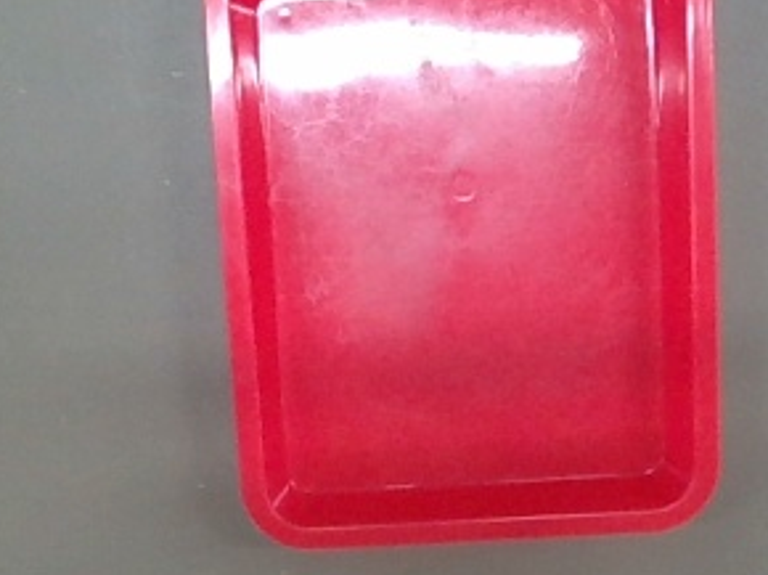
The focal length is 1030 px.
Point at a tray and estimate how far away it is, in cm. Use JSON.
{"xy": [462, 112], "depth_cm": 56.4}
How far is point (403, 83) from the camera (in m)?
0.563
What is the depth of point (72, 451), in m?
0.598
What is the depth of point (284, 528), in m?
0.567
